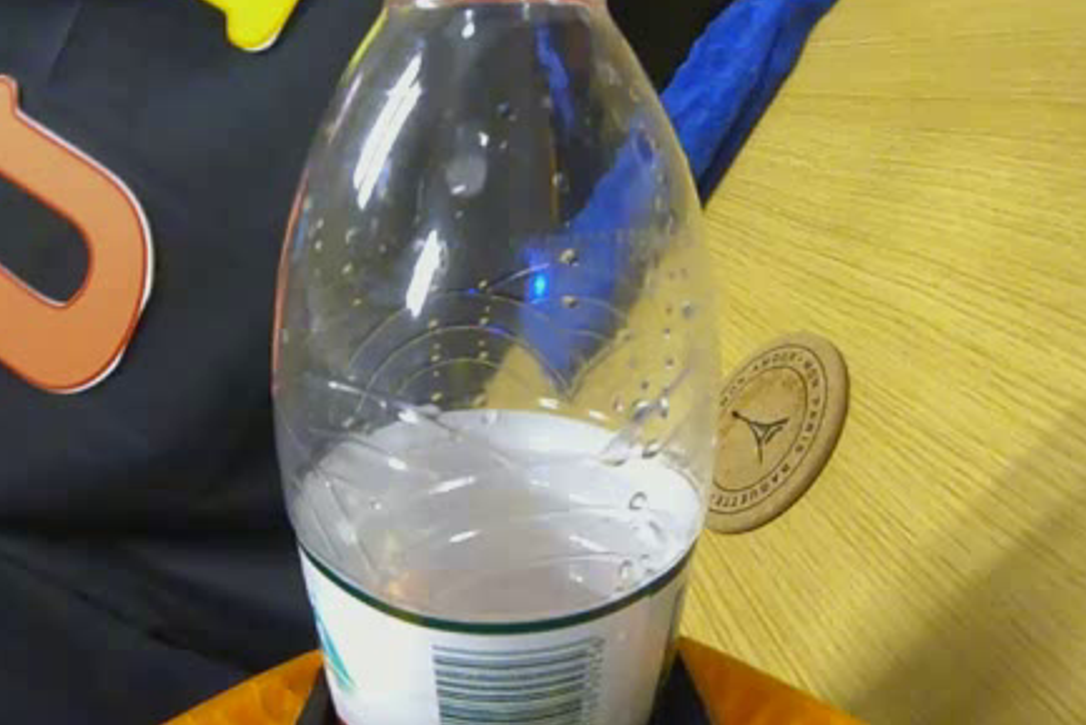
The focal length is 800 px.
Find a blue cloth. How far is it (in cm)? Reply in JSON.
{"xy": [738, 66], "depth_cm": 50.8}
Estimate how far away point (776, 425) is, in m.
0.317
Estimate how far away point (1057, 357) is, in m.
0.203
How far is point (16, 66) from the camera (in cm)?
62.8
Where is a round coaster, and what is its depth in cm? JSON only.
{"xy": [781, 392], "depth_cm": 32.7}
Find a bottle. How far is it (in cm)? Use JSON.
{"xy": [492, 274], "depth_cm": 8.8}
